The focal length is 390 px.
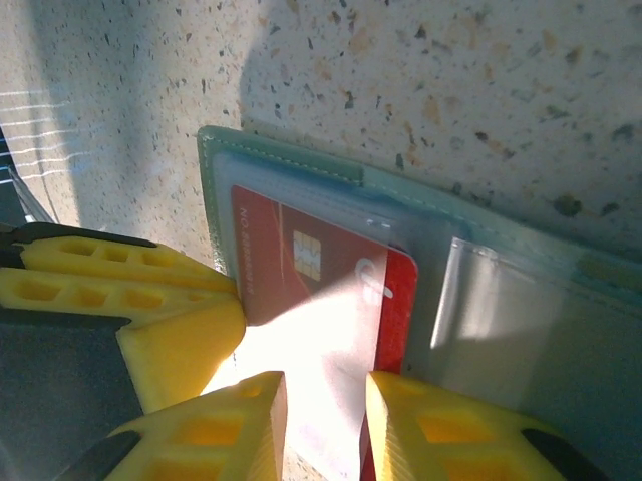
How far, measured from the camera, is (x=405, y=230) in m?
0.075

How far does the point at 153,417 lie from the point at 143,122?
130 millimetres

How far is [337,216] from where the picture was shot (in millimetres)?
85

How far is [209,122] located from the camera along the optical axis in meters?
0.124

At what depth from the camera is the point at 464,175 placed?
70 mm

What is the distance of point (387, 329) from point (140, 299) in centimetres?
6.8

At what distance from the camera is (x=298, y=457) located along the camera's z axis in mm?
161

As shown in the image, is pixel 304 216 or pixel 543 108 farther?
pixel 304 216

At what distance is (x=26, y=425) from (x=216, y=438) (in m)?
0.051

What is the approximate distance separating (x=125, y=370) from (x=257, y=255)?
0.142 feet

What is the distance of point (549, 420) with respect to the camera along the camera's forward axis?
0.223 feet

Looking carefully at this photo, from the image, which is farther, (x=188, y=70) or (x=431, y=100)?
(x=188, y=70)

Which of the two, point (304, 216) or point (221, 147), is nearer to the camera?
point (304, 216)

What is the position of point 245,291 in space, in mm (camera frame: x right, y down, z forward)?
(-24, 15, 123)

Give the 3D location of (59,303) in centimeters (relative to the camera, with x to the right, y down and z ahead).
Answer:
(-6.4, 1.4, 9.4)

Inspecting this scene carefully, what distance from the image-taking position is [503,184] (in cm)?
6.5

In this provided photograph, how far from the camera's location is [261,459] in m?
0.061

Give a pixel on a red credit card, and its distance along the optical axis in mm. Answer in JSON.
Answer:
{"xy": [301, 251], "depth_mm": 97}
